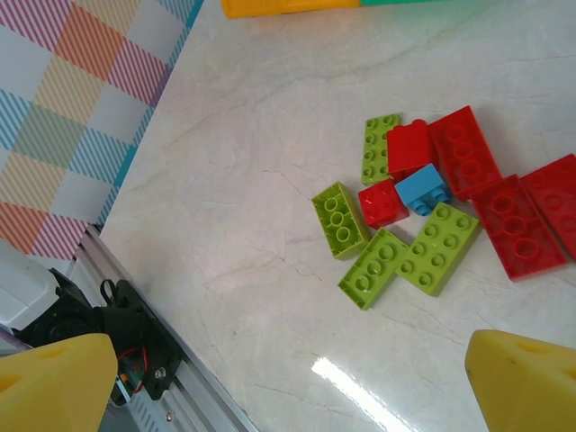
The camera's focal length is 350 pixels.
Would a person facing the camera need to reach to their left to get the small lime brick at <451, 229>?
Yes
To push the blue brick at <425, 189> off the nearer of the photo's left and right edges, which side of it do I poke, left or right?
Left
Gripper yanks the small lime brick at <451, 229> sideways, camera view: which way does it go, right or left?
Left
